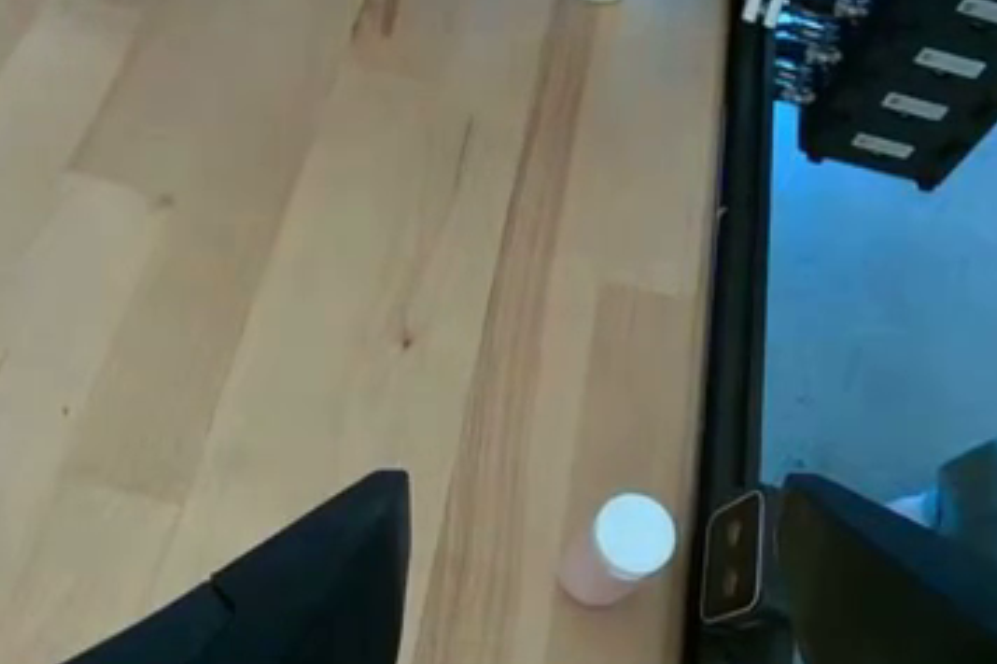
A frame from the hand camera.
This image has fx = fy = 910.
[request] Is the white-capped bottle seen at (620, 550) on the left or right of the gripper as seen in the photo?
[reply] Confirmed: right.
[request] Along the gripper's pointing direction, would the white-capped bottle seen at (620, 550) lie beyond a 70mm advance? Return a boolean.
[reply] True
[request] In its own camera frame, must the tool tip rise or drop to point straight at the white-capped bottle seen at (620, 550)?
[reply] Camera frame says down.
